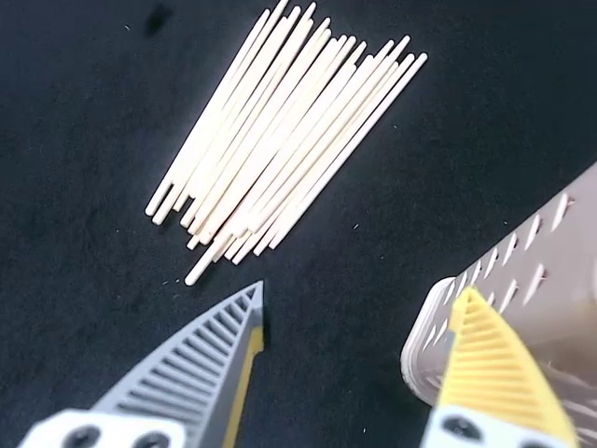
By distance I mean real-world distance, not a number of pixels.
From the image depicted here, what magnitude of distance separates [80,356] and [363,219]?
0.188 meters

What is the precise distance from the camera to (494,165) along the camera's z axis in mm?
282

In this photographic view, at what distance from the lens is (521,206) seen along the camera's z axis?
27.4cm

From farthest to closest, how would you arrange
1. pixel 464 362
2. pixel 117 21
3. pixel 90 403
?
1. pixel 117 21
2. pixel 90 403
3. pixel 464 362

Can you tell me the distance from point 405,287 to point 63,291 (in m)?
0.207

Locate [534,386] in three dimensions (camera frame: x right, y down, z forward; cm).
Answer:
(5.2, 3.5, 8.9)

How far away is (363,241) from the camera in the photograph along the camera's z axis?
265 mm

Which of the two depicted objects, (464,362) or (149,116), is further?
(149,116)

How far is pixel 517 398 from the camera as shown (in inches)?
3.47

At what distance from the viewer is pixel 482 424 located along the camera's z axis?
77 mm

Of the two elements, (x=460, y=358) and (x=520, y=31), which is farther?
(x=520, y=31)

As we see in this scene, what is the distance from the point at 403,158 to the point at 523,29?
0.150 metres

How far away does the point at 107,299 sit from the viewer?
258mm

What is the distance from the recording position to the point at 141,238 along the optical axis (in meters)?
0.271

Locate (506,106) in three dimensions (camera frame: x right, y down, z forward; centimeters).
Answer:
(15.2, -7.8, 29.8)

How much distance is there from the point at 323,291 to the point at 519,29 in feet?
0.821

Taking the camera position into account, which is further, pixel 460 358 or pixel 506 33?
pixel 506 33

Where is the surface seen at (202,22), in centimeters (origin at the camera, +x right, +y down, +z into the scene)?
(-6.4, -14.7, 32.0)

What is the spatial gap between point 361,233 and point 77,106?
0.698 feet

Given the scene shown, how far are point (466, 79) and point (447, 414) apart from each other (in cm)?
27.9

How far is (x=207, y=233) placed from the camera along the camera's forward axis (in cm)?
27.1

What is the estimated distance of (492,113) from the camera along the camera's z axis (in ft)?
0.969

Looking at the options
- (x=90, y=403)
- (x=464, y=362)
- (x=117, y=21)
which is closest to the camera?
(x=464, y=362)
